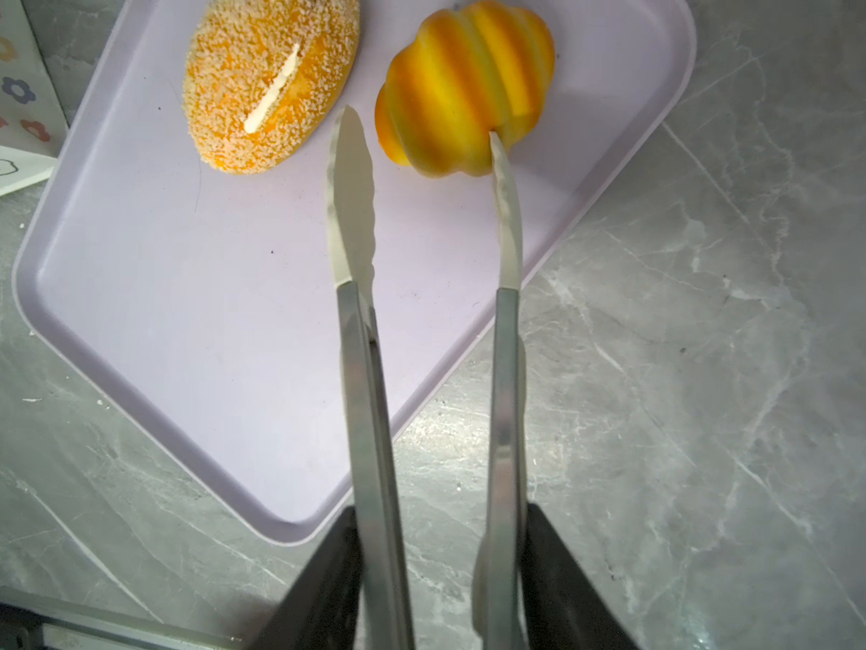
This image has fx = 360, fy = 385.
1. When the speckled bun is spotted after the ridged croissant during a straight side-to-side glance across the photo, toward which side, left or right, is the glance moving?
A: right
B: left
B
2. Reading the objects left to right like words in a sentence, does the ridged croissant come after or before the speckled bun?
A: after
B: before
A
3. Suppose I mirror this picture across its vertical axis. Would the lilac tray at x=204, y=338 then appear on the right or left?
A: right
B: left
A
